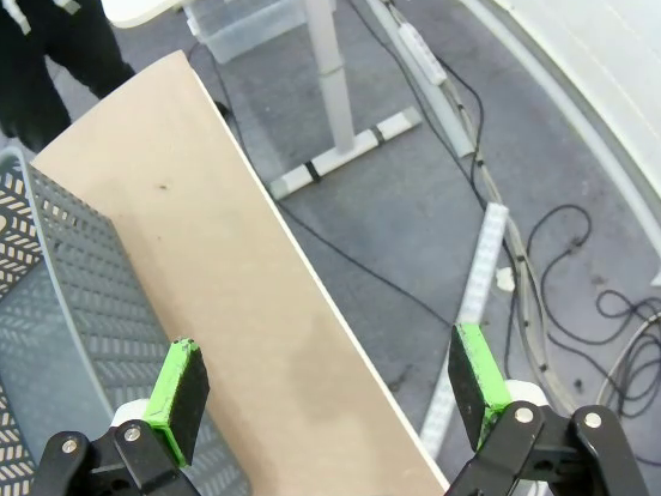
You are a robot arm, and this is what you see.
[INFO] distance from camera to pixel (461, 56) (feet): 4
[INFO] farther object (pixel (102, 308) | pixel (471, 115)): pixel (471, 115)
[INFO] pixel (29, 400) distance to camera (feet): 1
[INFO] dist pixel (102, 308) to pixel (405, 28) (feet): 5
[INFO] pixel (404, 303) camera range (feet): 4
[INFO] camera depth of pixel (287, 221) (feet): 4
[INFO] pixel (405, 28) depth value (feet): 4
